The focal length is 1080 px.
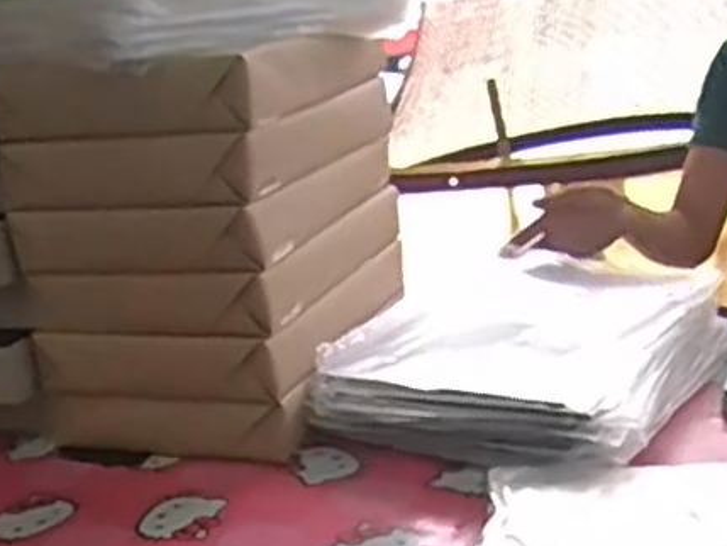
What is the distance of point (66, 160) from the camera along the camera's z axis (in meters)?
0.990

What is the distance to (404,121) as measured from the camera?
6.755 ft

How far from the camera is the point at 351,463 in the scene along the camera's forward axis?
0.998 metres

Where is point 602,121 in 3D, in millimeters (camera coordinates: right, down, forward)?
(420, -265, 1987)

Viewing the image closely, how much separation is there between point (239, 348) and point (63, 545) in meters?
0.237

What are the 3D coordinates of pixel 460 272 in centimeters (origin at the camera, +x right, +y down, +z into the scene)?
(11.6, 0.0, 133.5)

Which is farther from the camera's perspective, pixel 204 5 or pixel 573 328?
pixel 573 328

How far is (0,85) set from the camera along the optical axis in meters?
0.992

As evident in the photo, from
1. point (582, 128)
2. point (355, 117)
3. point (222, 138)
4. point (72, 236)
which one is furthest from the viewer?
point (582, 128)

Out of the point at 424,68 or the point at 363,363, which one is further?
the point at 424,68

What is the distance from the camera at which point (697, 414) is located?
1.048 metres

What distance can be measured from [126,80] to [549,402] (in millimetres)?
458

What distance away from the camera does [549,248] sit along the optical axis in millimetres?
1355

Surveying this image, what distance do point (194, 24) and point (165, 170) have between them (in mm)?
133

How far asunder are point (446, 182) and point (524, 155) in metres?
0.145

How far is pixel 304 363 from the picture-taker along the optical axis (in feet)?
3.447

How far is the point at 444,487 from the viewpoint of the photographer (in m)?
0.930

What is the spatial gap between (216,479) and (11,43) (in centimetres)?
43.9

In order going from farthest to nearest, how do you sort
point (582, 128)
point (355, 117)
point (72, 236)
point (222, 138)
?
point (582, 128) > point (355, 117) > point (72, 236) > point (222, 138)

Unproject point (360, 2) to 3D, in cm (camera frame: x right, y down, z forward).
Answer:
(-0.5, -26.7, 111.1)

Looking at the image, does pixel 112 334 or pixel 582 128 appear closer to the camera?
pixel 112 334

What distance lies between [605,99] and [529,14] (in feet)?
0.671

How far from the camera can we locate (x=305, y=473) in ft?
3.219
